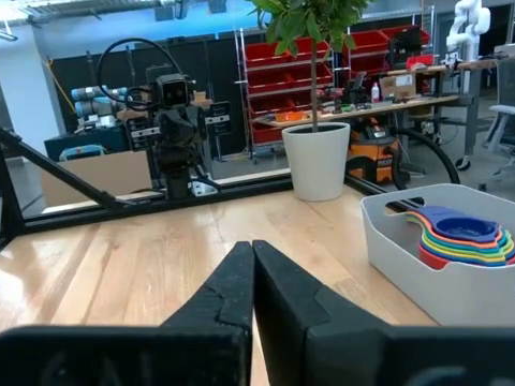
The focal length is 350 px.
What's the white plant pot at <314, 149>'s width, in mm?
Answer:
About 107 millimeters.
Which has the larger depth value, the white plant pot at <314, 149> or the pale grey basket at <469, 295>?
Answer:
The white plant pot.
